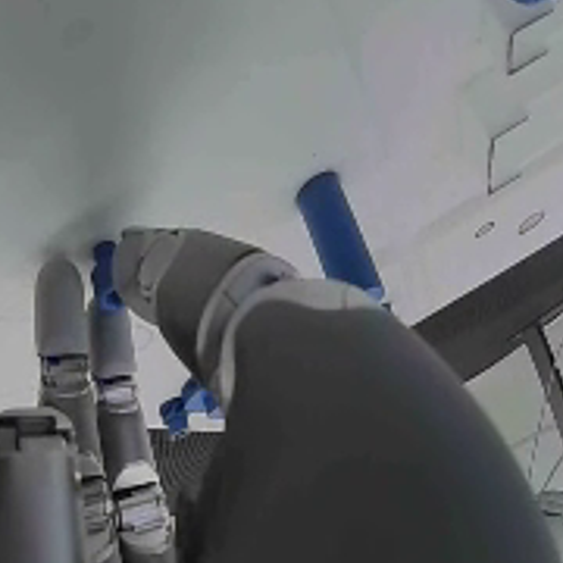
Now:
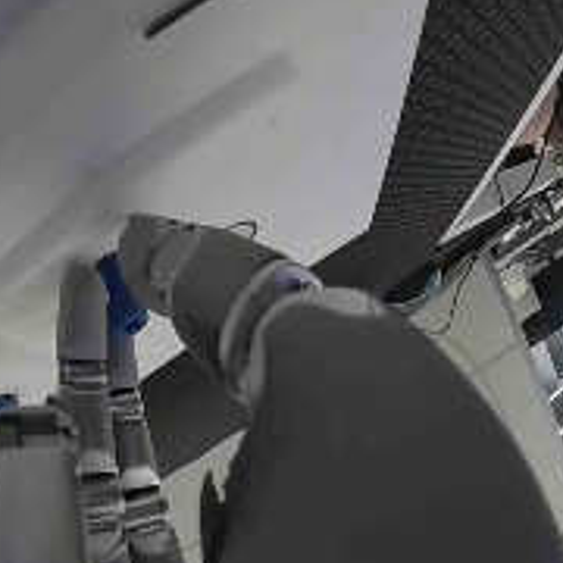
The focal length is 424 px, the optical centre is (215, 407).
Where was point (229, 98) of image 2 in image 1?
[562, 147]
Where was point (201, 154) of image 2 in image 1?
[542, 170]
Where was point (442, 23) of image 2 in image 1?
out of view
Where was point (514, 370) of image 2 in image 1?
out of view
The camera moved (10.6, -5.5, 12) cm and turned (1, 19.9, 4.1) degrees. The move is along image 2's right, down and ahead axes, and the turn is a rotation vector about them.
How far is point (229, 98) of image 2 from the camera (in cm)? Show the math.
Match in image 1: (562, 147)
Lens distortion: too large to triangulate
Depth: about 9.7 cm
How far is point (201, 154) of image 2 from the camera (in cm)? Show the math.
Match in image 1: (542, 170)
Lens distortion: too large to triangulate
Depth: about 11.2 cm
